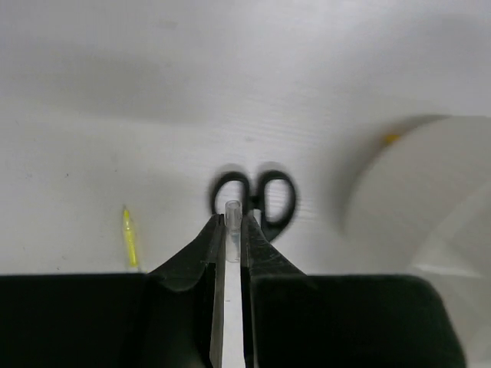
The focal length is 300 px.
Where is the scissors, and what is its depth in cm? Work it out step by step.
Pixel: (255, 201)
Edge pixels: (217, 178), (293, 215)
Span in pixels = √((293 − 217)² + (215 − 178)²) = 85 px
Actual span ≈ 6.5 cm
Distance = focal length × actual span ÷ span in pixels = 300 × 6.5 ÷ 85 = 22.9 cm
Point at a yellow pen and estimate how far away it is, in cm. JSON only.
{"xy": [128, 228], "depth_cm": 21.7}
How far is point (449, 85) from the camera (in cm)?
20.3
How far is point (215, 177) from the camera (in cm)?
21.0
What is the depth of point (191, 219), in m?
0.223
